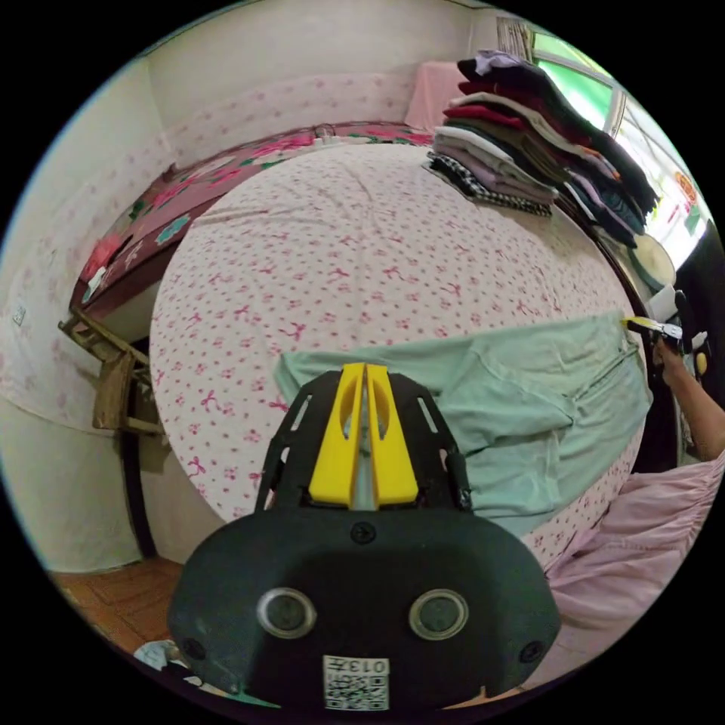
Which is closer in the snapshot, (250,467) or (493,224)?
(250,467)

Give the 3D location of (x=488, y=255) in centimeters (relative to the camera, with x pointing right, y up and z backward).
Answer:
(19.6, 18.3, -28.3)

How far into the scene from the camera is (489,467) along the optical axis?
17.0 cm

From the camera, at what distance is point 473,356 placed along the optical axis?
199 mm

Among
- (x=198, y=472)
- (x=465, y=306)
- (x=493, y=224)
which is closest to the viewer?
(x=198, y=472)

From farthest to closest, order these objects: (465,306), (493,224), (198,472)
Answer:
(493,224) → (465,306) → (198,472)

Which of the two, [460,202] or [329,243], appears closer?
[329,243]

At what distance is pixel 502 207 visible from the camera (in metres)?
0.36

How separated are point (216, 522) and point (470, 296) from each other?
398mm

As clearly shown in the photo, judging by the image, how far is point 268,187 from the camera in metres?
0.37

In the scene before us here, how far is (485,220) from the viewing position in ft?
1.06

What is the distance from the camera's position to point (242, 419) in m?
0.19

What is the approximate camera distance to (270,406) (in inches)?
7.76

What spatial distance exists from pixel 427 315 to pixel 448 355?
0.06 m

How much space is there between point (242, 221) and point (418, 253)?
34.1cm

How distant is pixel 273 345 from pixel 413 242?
249mm

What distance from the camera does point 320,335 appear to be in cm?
22.5

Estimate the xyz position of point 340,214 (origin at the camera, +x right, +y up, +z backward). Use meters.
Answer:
(-0.047, 0.265, -0.310)

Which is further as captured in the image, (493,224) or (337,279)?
(493,224)

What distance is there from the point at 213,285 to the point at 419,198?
16.06 inches

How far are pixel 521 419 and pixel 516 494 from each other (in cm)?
7.6

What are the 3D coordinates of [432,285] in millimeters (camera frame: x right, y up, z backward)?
(84, 108, -254)

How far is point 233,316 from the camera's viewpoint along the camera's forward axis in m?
0.23
